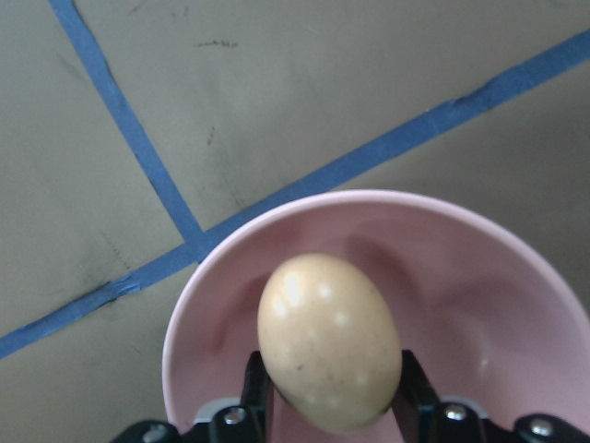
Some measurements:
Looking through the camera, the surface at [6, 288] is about 21.7 cm away.
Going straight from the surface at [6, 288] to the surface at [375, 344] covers 19.1 cm.
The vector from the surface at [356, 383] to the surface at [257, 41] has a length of 13.3 cm.
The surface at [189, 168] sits 18.6 cm from the camera.
